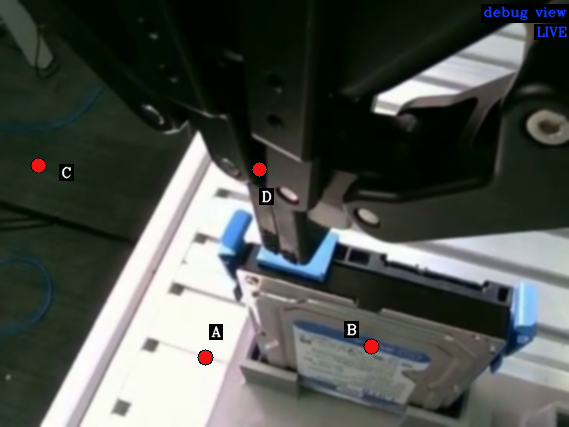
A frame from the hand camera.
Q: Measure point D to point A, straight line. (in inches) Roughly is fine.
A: About 10 inches.
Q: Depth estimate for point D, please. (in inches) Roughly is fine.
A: About 5 inches.
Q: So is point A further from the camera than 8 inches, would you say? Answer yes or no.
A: Yes.
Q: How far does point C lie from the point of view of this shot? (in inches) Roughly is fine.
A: About 57 inches.
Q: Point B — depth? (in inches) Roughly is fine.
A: About 9 inches.
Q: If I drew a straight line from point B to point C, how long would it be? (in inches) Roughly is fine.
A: About 56 inches.
